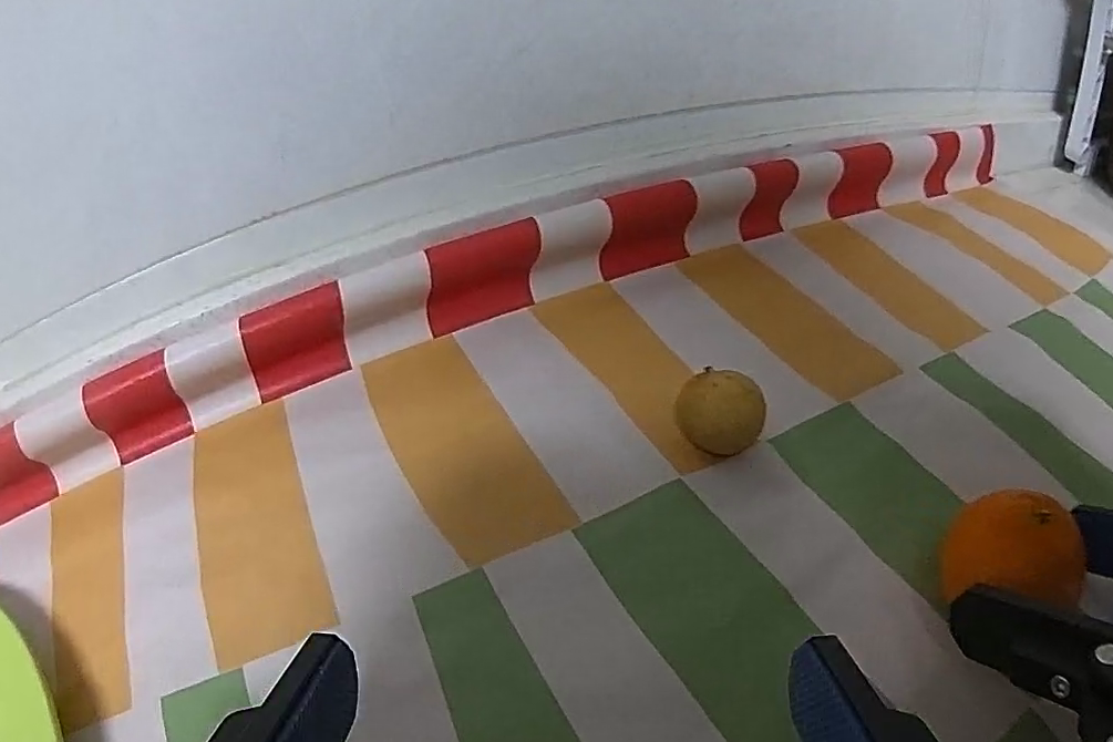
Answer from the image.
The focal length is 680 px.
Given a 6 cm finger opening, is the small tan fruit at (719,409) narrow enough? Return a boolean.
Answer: True
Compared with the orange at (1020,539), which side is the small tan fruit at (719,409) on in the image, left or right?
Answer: Left
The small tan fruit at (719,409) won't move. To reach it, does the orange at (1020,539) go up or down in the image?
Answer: Up
